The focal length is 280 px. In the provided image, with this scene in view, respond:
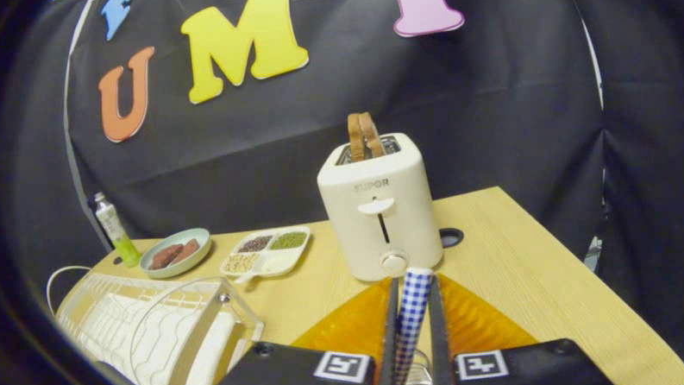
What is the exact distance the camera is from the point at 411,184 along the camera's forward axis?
0.287 metres

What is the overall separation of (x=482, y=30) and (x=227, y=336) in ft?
2.613

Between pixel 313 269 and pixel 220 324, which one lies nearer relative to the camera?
pixel 220 324

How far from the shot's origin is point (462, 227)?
42.7 centimetres

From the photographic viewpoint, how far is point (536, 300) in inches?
8.58

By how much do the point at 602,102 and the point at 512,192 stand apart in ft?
1.241

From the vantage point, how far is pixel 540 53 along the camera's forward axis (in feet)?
1.454

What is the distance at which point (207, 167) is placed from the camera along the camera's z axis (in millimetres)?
668

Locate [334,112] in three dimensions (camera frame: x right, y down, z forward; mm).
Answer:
(-23, -196, 584)

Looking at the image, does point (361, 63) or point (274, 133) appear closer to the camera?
point (361, 63)

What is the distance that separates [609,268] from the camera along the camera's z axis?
20.44 inches

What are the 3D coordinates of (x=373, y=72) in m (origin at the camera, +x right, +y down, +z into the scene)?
(0.057, -0.292, 0.543)

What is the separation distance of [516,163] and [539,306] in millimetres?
455

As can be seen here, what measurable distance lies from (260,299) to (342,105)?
1.510ft

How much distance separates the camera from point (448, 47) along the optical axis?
19.58 inches

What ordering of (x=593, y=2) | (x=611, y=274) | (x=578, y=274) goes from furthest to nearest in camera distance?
(x=611, y=274), (x=593, y=2), (x=578, y=274)

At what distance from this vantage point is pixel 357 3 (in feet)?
1.629

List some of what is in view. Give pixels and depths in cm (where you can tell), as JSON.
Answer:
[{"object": "divided tray", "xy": [266, 255], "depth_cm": 47.3}, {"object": "cream toaster", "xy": [378, 216], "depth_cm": 28.9}, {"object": "spoon", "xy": [413, 310]}, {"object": "small bottle", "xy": [113, 227]}, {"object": "white dish rack", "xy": [138, 337]}, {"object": "light wooden bench", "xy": [544, 285], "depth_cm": 23.3}]
